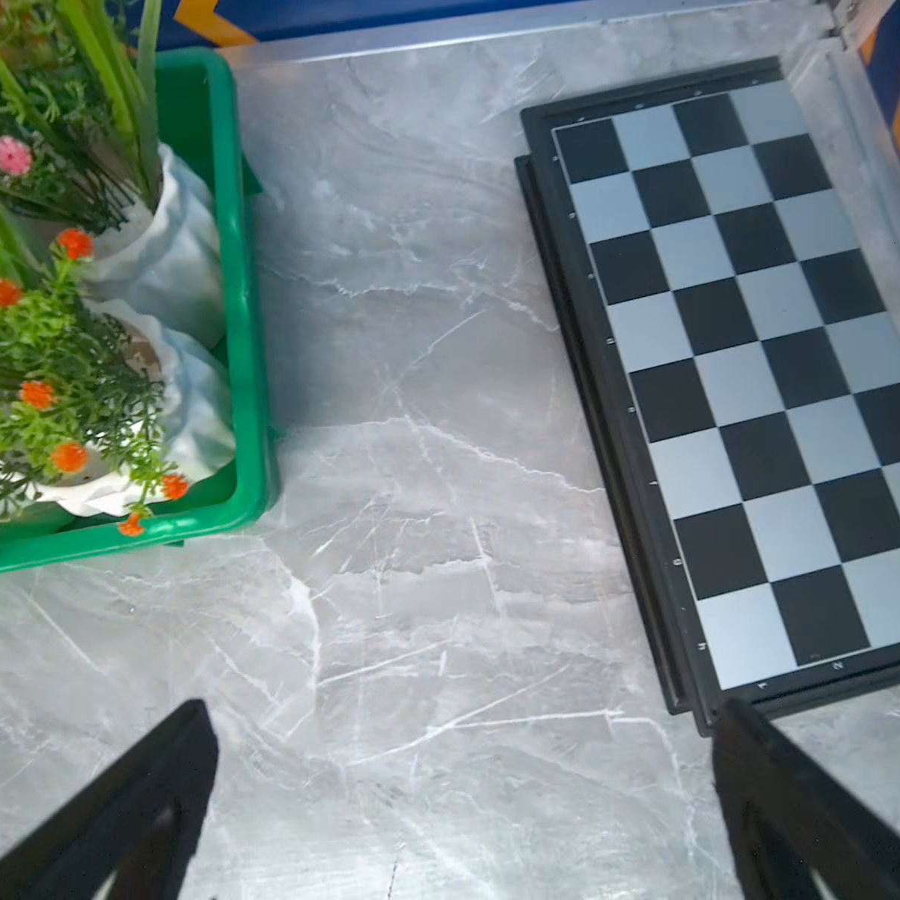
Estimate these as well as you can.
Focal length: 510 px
Prompt: For the chequered board, is its width over 20 centimeters?
a) No
b) Yes
Response: a)

Prompt: Quick question, how long is the chequered board?
a) 14.4 centimeters
b) 29.3 centimeters
c) 59.8 centimeters
Response: b)

Prompt: Depth to the chequered board, please.
a) 5.9 centimeters
b) 11.9 centimeters
c) 24.0 centimeters
d) 2.9 centimeters
Response: c)

